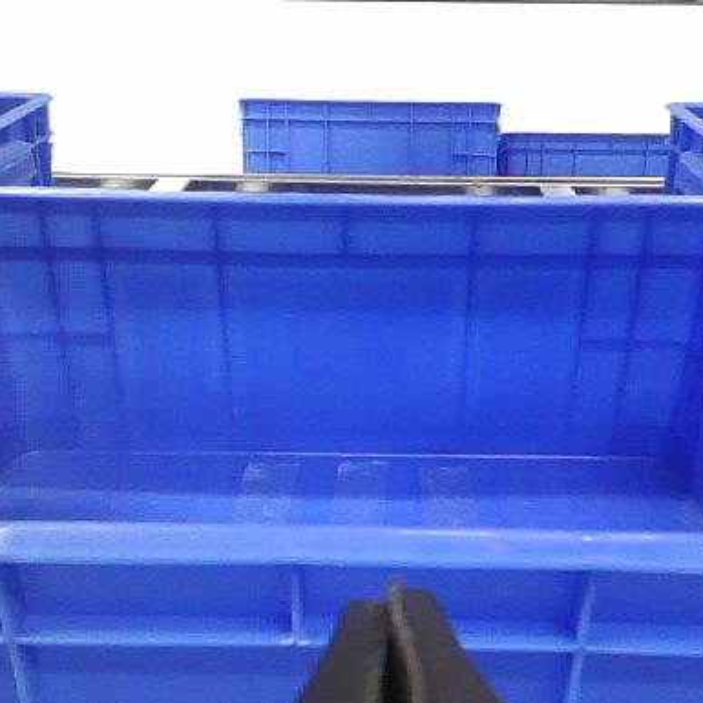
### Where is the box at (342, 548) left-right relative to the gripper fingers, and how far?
9 millimetres left

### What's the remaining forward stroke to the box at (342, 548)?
about 79 millimetres

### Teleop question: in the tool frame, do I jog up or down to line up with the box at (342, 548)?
down

